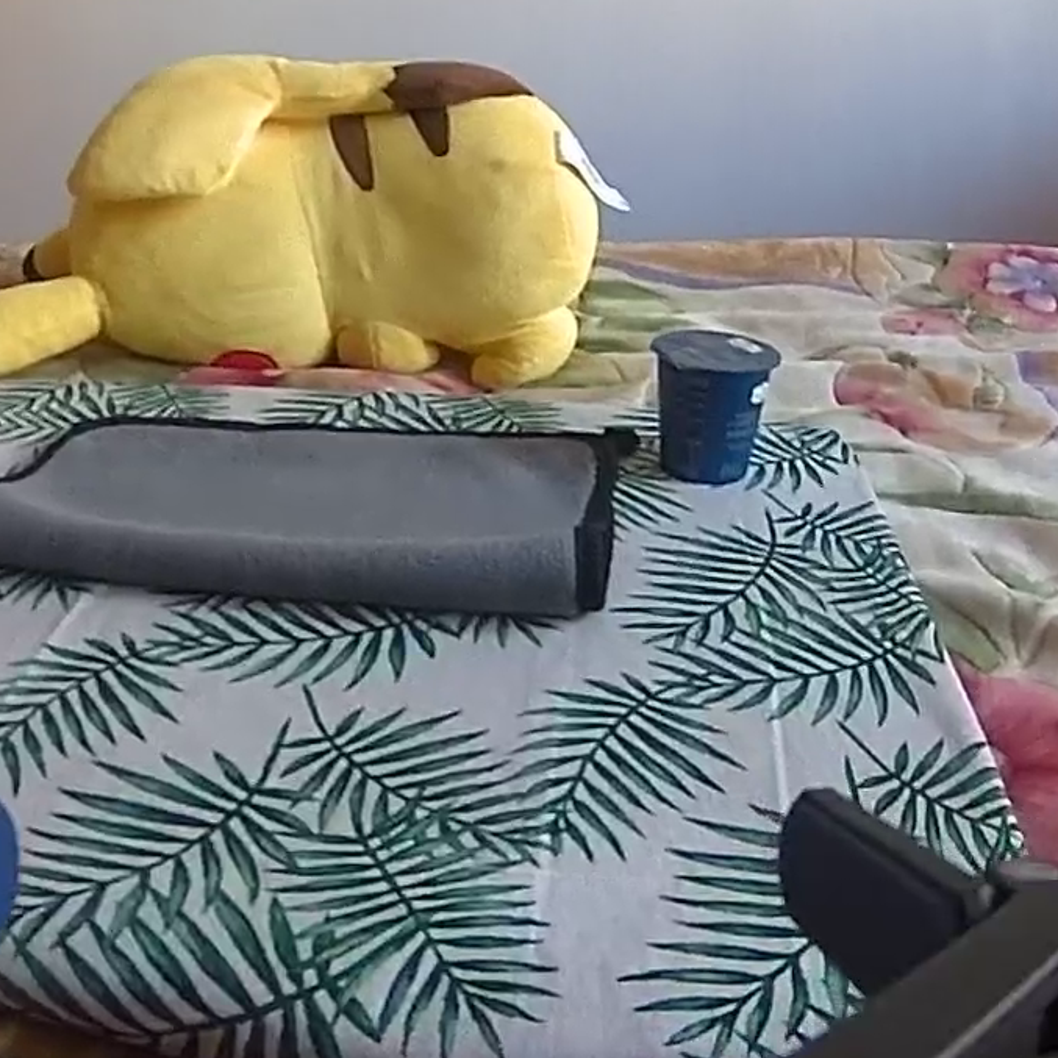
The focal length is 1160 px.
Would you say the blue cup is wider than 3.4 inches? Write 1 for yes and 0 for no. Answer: 0
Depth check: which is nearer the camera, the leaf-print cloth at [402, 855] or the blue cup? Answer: The leaf-print cloth.
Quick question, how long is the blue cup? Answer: 3.1 inches.
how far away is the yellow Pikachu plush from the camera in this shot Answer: 29.9 inches.
